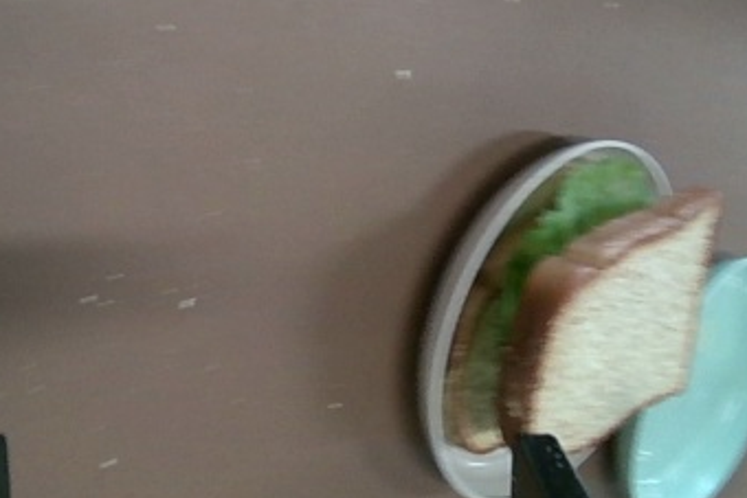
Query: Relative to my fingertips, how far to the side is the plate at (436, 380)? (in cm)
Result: right by 6.4
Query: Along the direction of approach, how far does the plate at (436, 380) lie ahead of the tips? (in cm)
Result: 21.9
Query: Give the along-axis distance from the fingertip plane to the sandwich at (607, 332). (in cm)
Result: 21.6
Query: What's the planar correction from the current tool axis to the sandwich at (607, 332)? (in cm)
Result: right by 14.1 and down by 4.8
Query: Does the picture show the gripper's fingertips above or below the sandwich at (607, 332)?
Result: below
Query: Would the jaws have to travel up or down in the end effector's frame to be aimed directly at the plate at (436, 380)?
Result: down
